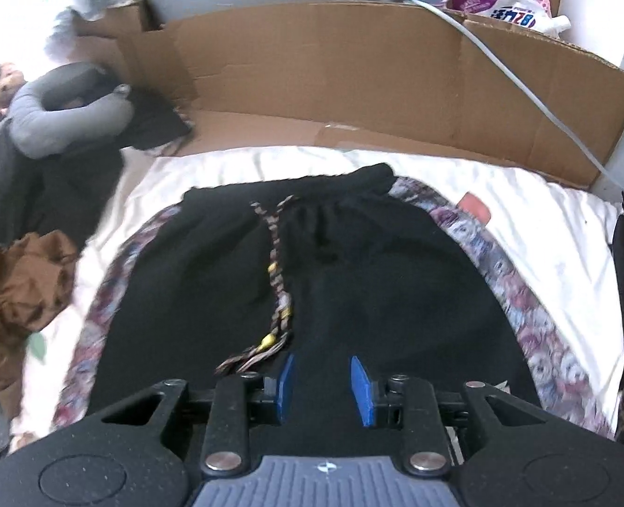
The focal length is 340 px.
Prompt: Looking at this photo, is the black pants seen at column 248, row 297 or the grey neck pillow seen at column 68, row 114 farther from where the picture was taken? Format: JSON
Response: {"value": "grey neck pillow"}

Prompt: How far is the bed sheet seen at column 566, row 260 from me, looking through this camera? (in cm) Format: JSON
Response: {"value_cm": 36.3}

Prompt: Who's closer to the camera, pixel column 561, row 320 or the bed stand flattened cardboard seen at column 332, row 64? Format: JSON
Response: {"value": "pixel column 561, row 320"}

